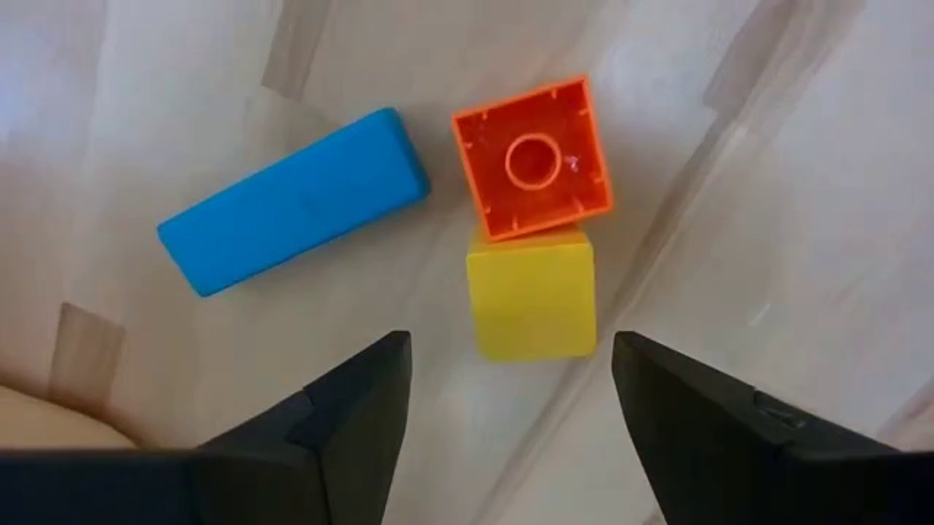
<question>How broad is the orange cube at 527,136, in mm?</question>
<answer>About 31 millimeters.</answer>
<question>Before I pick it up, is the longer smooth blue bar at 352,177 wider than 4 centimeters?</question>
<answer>Nope.</answer>
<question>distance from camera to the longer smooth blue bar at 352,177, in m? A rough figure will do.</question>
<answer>About 0.12 meters.</answer>
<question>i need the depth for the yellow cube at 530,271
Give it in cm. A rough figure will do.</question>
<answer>About 11 centimeters.</answer>
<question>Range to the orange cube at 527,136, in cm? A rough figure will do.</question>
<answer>About 11 centimeters.</answer>
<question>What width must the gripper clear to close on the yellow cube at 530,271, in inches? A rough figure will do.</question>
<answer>About 1 inch.</answer>
